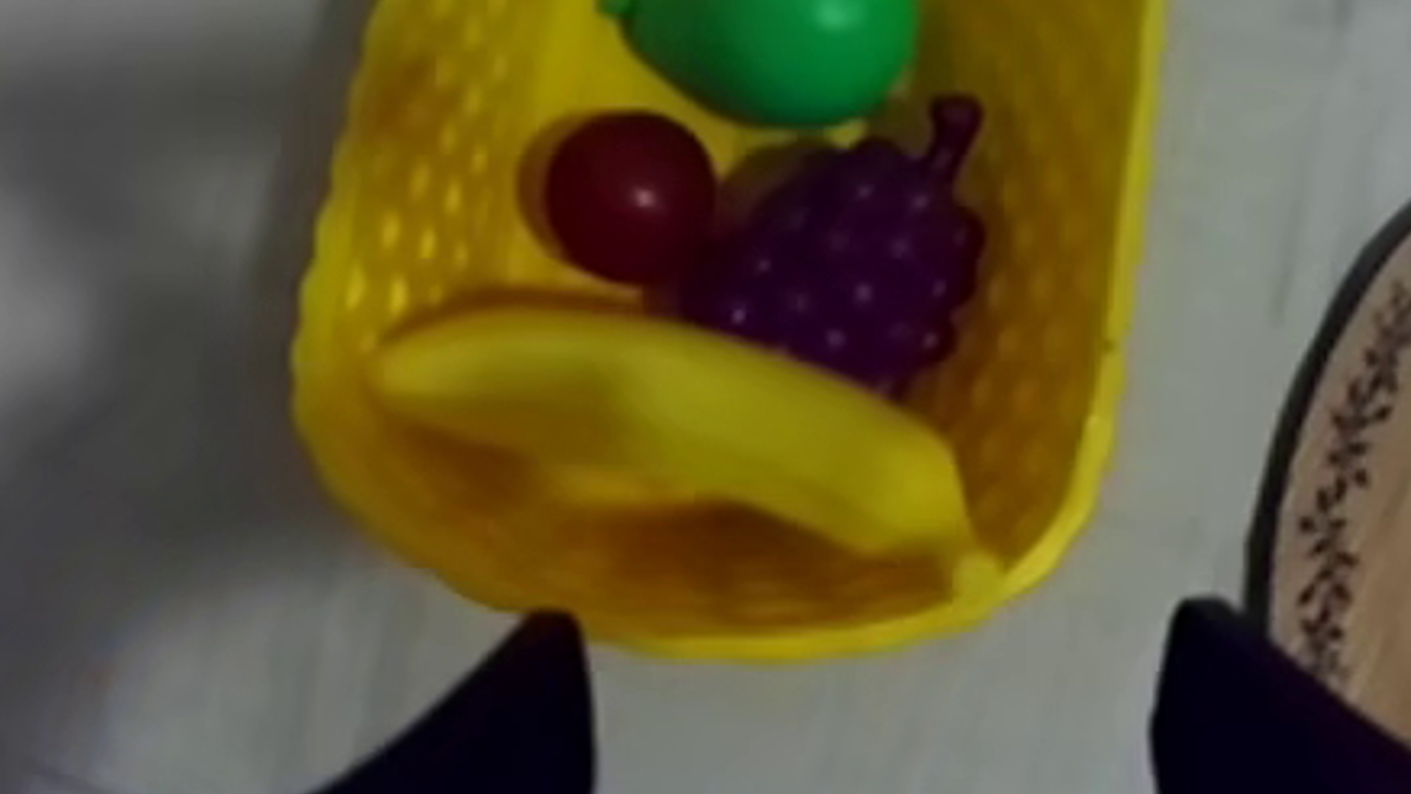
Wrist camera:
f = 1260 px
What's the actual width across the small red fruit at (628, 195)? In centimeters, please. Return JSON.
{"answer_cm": 4.7}
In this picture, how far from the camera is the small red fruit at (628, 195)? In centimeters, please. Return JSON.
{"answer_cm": 33.1}
